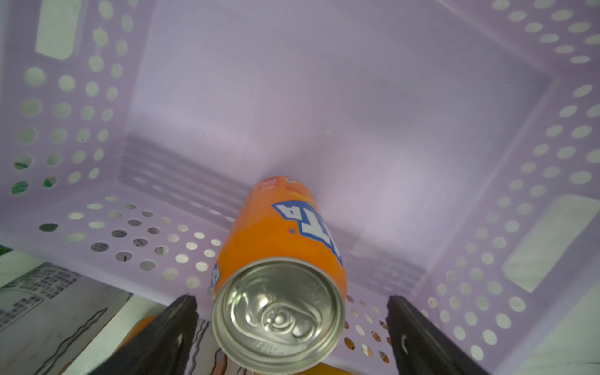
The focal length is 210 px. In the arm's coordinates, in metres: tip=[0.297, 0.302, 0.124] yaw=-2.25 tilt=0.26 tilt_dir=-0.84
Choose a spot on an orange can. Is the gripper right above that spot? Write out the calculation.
Orange can: at (278, 284)
Spot straight below the gripper: (293, 307)
Error right in the image ≈ -0.006 m
Error up in the image ≈ 0.017 m
Image right, in the arm's axes = (cos(yaw), sin(yaw)) = (cos(-2.25), sin(-2.25)) = (-0.628, -0.778)
Image up, in the arm's axes = (-sin(yaw), cos(yaw)) = (0.778, -0.628)
Move = error right · image right + error up · image up = -0.006 · (-0.628, -0.778) + 0.017 · (0.778, -0.628) = (0.017, -0.006) m
New position = tip + move = (0.297, 0.302) + (0.017, -0.006) = (0.314, 0.296) m
Distance to move = √(0.017² + (-0.006)²) = 0.018 m
Lined up (within 0.02 m)? 0.018 < 0.02, so yes
